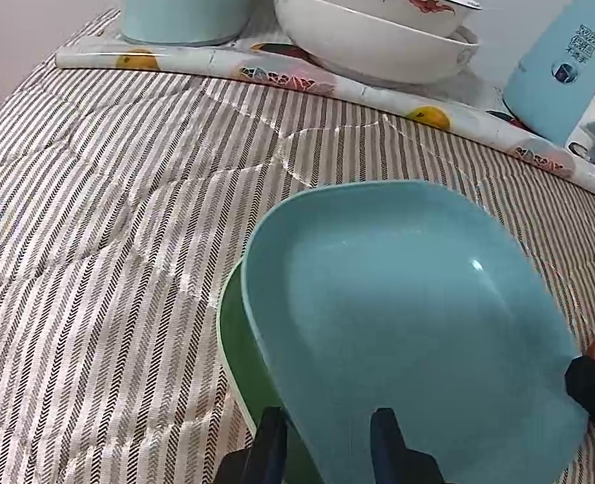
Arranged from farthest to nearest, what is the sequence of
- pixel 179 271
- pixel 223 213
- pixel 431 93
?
pixel 431 93 → pixel 223 213 → pixel 179 271

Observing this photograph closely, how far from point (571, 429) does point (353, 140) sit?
0.760 feet

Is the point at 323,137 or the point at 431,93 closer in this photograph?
the point at 323,137

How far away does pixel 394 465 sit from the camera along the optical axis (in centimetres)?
7.9

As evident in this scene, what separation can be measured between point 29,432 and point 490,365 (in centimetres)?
20.0

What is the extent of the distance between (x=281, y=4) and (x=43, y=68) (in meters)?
0.223

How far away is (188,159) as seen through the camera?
242mm

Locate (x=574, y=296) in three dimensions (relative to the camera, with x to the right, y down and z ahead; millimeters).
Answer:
(207, 31, 244)

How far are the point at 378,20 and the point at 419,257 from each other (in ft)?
0.635

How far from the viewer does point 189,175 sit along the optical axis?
23.4 centimetres

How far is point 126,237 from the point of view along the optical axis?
0.656 ft

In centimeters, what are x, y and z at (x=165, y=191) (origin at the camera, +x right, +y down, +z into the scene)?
(-7.7, -3.2, 22.4)

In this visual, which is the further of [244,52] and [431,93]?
[431,93]

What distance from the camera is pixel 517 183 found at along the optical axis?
307 millimetres

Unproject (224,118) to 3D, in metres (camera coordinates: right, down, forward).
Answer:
(-0.053, -0.090, 0.274)

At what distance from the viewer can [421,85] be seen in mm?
326

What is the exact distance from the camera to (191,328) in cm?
17.5

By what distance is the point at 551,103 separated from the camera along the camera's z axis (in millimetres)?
341

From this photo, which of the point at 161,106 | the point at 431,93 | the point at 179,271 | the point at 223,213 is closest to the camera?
the point at 179,271

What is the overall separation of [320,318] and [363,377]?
0.083ft

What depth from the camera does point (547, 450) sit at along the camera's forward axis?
124mm

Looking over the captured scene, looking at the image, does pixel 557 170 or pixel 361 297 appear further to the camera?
pixel 557 170

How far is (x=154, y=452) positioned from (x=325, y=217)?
0.386 ft
